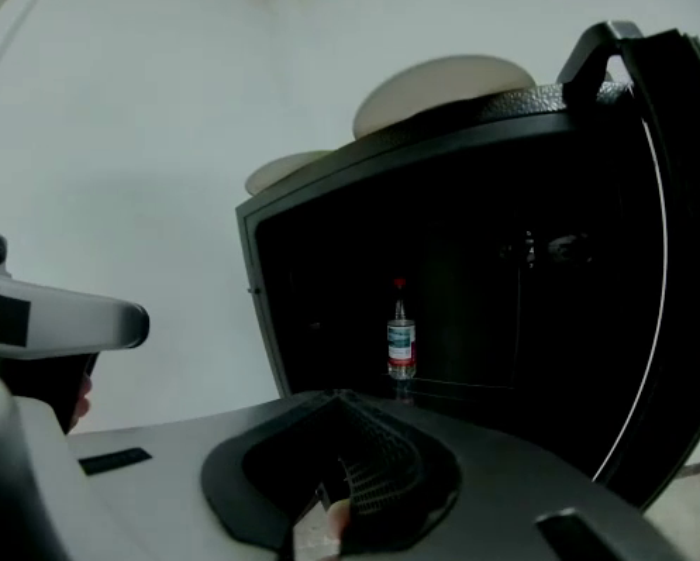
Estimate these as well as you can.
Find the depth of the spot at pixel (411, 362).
Approx. 17.1 inches.
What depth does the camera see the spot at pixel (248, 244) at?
Approx. 9.5 inches.
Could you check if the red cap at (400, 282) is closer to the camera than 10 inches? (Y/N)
N.
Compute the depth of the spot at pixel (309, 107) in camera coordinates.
Approx. 24.2 inches.
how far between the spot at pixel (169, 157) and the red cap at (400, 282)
Approx. 23.8 inches.
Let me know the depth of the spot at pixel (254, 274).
Approx. 9.7 inches.
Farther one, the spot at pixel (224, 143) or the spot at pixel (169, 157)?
The spot at pixel (224, 143).
